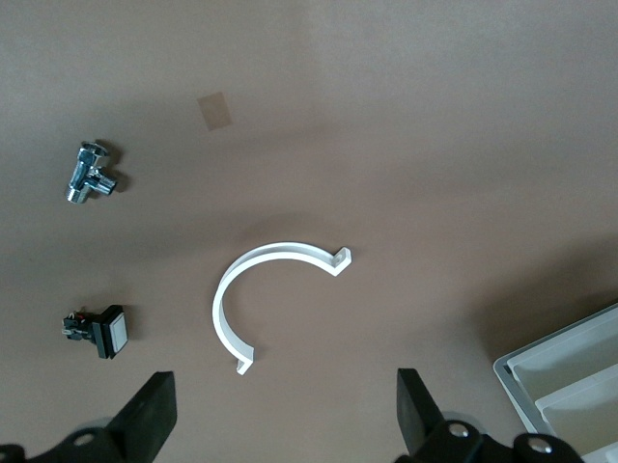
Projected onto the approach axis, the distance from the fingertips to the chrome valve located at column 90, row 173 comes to 0.185 m.
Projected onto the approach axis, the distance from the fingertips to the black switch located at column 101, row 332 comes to 0.226 m.
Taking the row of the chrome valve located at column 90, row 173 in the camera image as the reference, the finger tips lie below it.
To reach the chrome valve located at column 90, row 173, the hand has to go left.
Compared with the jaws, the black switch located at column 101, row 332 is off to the left.
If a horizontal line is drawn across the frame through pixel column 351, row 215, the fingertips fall below it.
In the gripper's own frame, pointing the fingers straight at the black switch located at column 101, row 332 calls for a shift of 0.214 m left and 0.061 m down.
